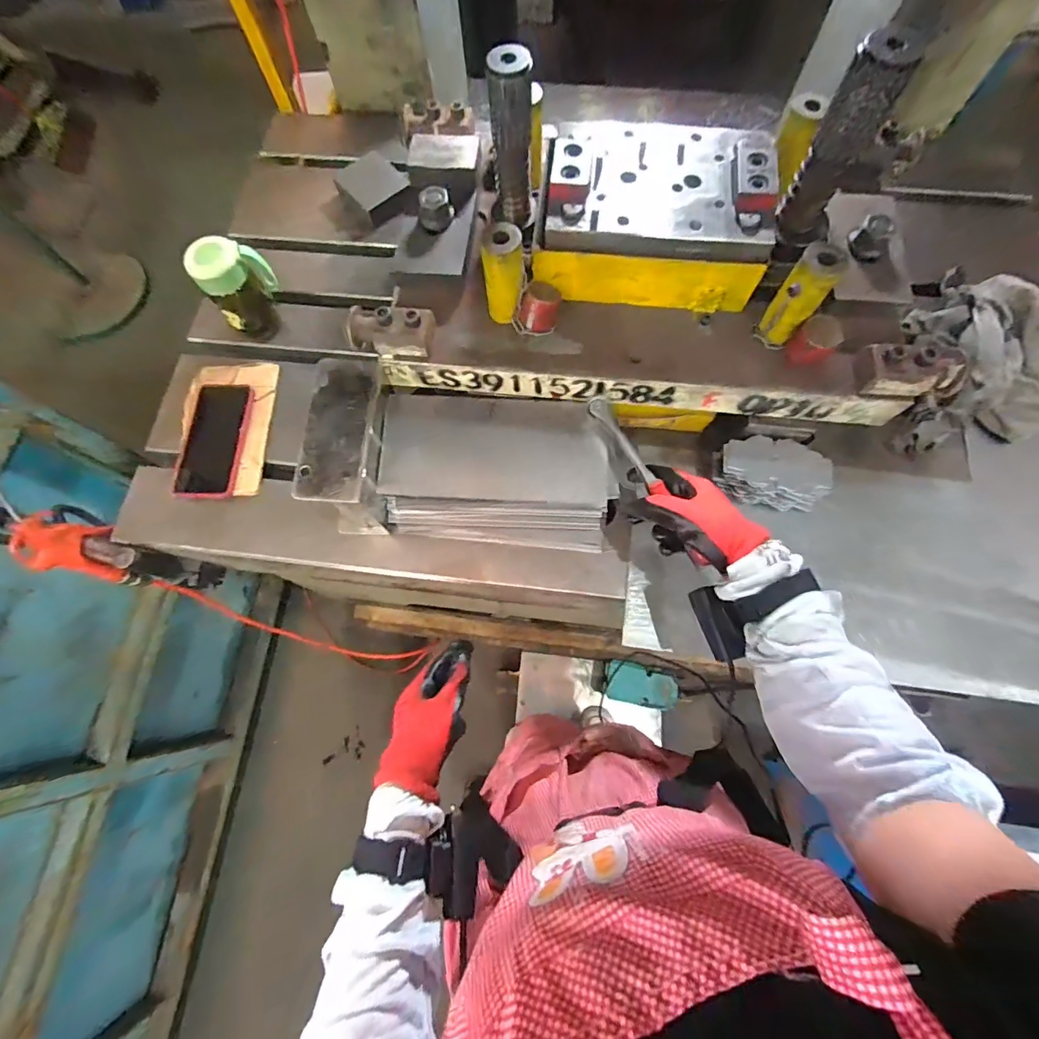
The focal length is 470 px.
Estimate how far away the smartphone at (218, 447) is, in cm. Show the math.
Opposite edges: (226, 384), (199, 496)
Physical size across the line of sight ≈ 15.1 cm
Size in pixels = √((226 − 199)² + (496 − 384)²) = 115 px
Depth = focal length × physical size ÷ size in pixels = 470 × 15.1 ÷ 115 = 61.7 cm
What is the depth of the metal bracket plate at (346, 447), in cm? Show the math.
Opposite edges: (337, 359), (343, 533)
Physical size across the line of sight ≈ 20.3 cm
Size in pixels = √((343 − 337)² + (533 − 359)²) = 174 px
Depth = focal length × physical size ÷ size in pixels = 470 × 20.3 ÷ 174 = 54.8 cm
